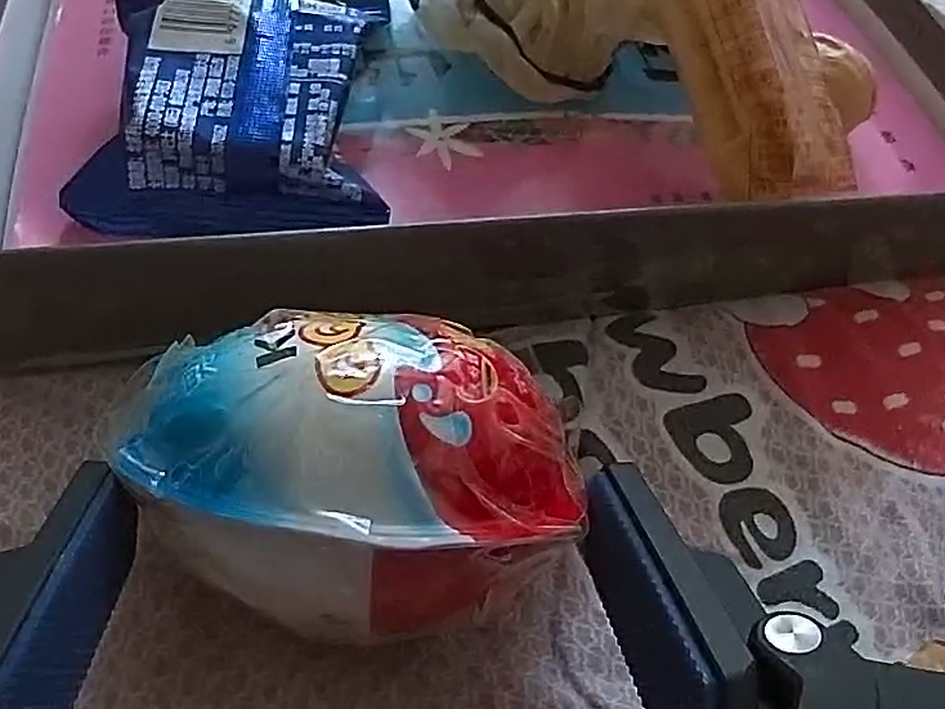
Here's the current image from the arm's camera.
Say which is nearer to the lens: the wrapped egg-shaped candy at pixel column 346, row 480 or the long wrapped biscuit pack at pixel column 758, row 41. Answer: The wrapped egg-shaped candy is closer to the camera.
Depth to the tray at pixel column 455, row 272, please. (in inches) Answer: Its depth is about 6.0 in.
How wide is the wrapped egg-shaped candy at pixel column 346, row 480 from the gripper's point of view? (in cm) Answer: Somewhere near 6.1 cm.
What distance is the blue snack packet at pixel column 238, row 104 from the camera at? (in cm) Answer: Roughly 16.5 cm from the viewpoint.
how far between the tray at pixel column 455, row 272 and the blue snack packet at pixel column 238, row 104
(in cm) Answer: Just about 5.8 cm.
